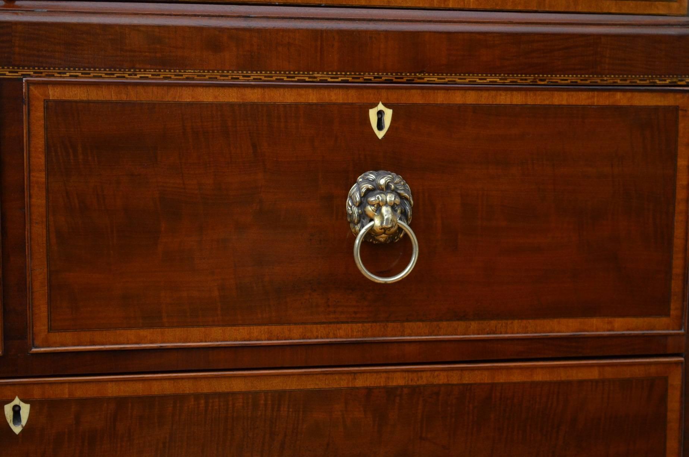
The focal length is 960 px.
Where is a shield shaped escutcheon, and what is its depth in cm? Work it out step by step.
Location: (16, 414)
Edge pixels: (16, 434), (17, 397)
Size in pixels = √((17 - 16)² + (434 - 397)²) = 37 px
Real size ≈ 2.8 cm
Distance = focal length × real size / size in pixels = 960 × 2.8 / 37 = 72.6 cm
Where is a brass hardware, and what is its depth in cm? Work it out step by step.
Location: (381, 216)
Edge pixels: (376, 172), (388, 282)
Size in pixels = √((388 - 376)² + (282 - 172)²) = 111 px
Real size ≈ 8.3 cm
Distance = focal length × real size / size in pixels = 960 × 8.3 / 111 = 71.8 cm
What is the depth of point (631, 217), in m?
0.754
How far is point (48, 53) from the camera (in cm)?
70.0
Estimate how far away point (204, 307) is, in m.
0.728
